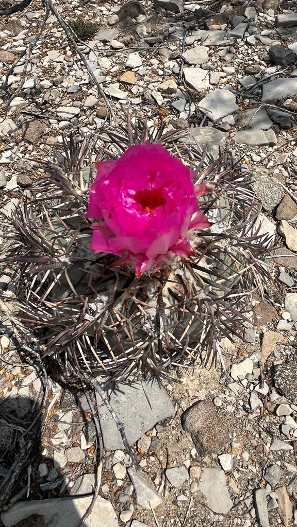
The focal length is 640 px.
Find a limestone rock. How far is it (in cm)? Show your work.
Pixel: (205, 428)
Edges: (193, 404), (218, 453)
Apparent size = √((218 - 193)² + (453 - 404)²) = 55 px
True size ≈ 4.4 cm
Distance = focal length · true size / apparent size = 640 · 4.4 / 55 = 51.2 cm
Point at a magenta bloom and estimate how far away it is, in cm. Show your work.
Pixel: (145, 206)
Edges: (139, 275), (149, 142)
Apparent size = √((149 - 139)² + (275 - 142)²) = 133 px
True size ≈ 7.9 cm
Distance = focal length · true size / apparent size = 640 · 7.9 / 133 = 38.0 cm
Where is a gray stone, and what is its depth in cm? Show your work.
Pixel: (133, 411)
Edges: (102, 433), (164, 389)
Apparent size = √((164 - 102)² + (433 - 389)²) = 76 px
True size ≈ 6.0 cm
Distance = focal length · true size / apparent size = 640 · 6.0 / 76 = 50.5 cm
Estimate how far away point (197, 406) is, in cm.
51.4
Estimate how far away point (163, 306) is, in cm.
41.5
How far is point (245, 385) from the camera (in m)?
0.534
